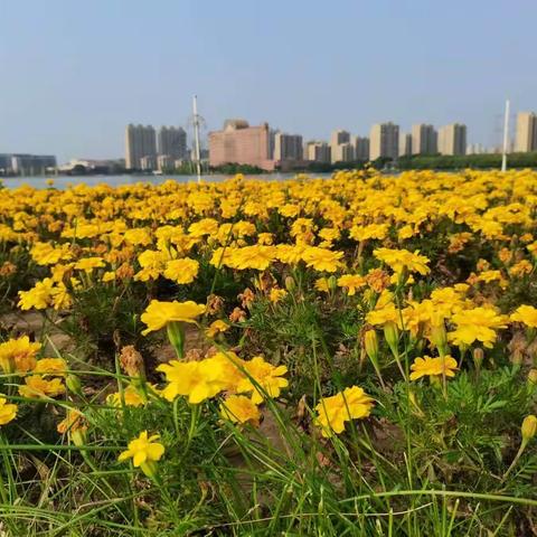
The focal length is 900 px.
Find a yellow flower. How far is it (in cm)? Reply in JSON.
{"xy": [200, 377], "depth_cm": 64.6}
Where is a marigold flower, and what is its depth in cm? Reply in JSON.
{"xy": [477, 327], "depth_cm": 70.2}
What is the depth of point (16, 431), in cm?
73.7
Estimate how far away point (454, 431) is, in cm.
68.2
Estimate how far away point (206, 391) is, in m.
0.639
